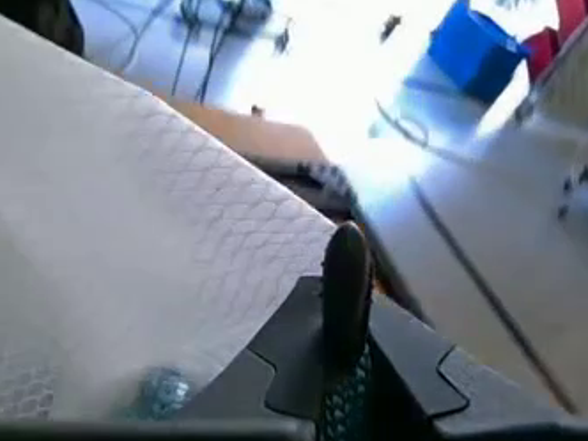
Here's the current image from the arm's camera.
**which is nearer, point 271,144 or point 477,185**
point 271,144

**Who's farther from the camera here, point 422,363 or point 431,7?**
point 431,7

**Tell me the distance between the camera and point 431,64. Answer in m. Leave out the unit.**
3.84

**Quick one: depth of point 549,98, in m? Leave out the unit.**
3.85

